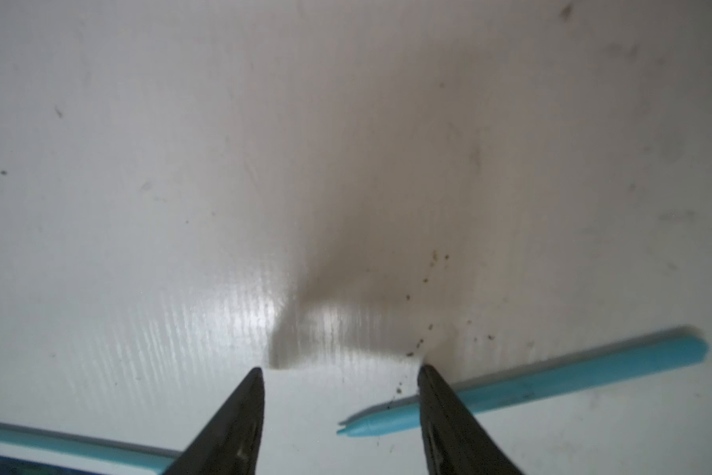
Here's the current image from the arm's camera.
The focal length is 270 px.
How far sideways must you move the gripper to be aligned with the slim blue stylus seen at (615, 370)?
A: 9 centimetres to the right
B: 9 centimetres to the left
A
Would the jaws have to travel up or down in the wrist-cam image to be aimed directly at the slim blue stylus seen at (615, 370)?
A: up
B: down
A
